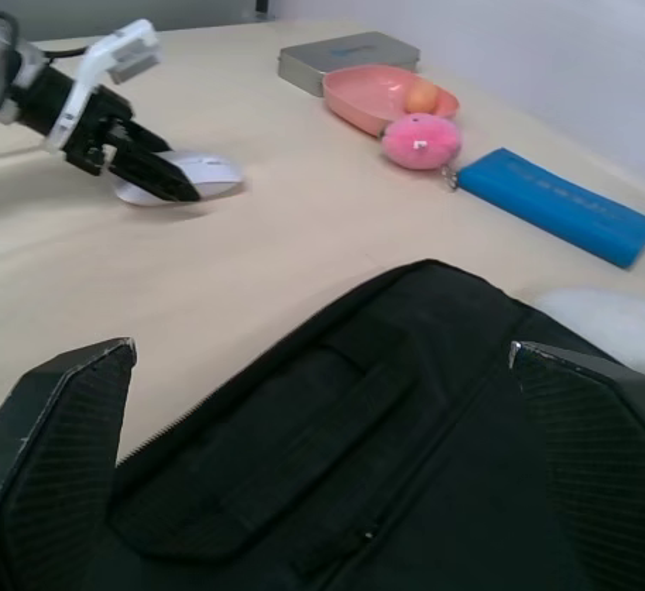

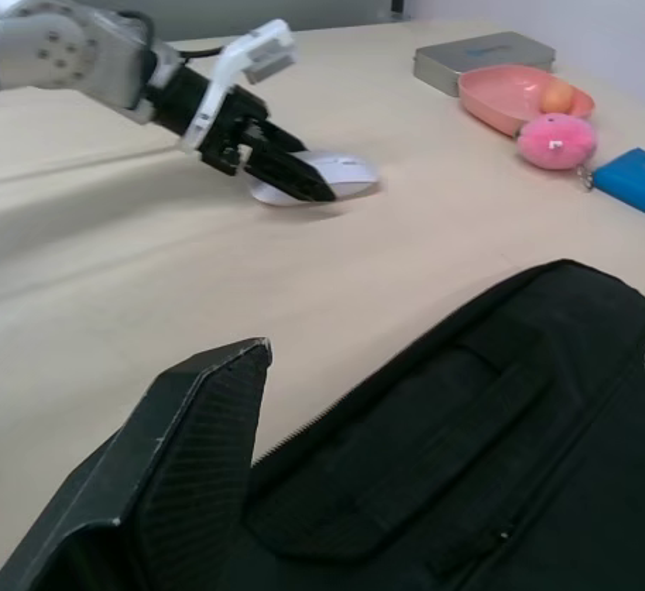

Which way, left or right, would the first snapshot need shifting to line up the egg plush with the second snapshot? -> right
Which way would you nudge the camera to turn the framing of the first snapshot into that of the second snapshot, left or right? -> left
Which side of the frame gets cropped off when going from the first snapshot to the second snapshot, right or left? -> right
